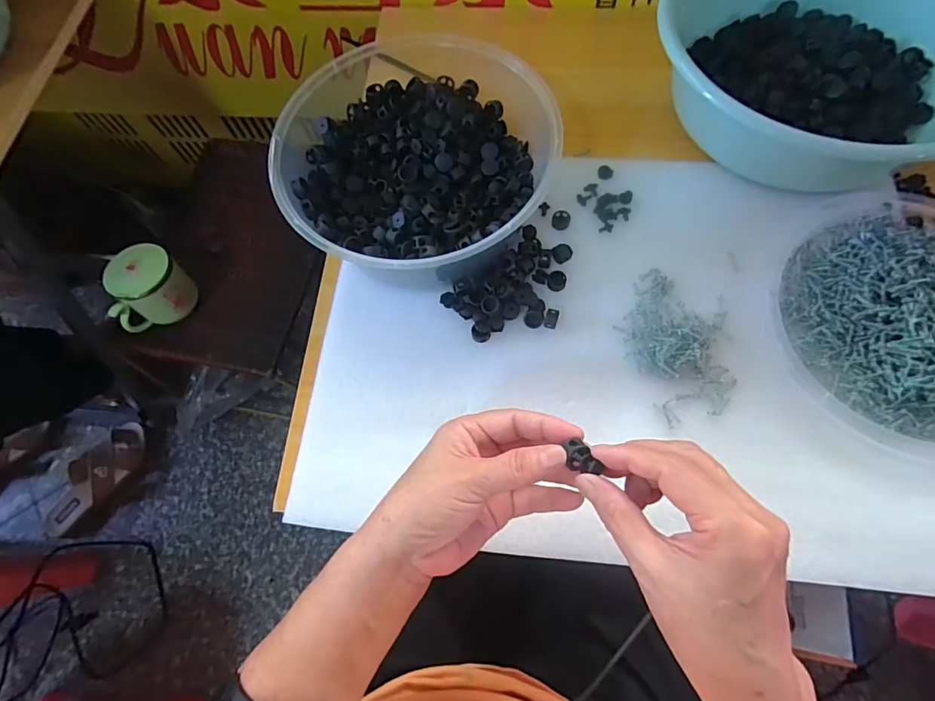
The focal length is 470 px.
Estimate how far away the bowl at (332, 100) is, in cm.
43.5
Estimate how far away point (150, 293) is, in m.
0.604
